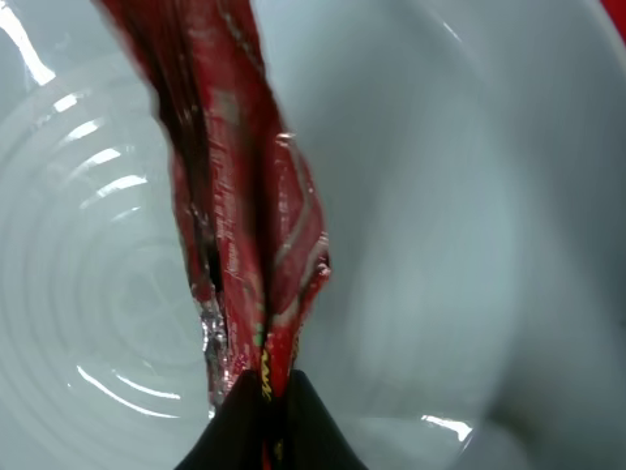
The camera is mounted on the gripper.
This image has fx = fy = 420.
> left or right to line up w/ the pale round plate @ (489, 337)?
A: right
B: left
A
> How far is the pale round plate displaced vertically from the end effector's aim, in the end effector frame? [m]
Up 0.014 metres.
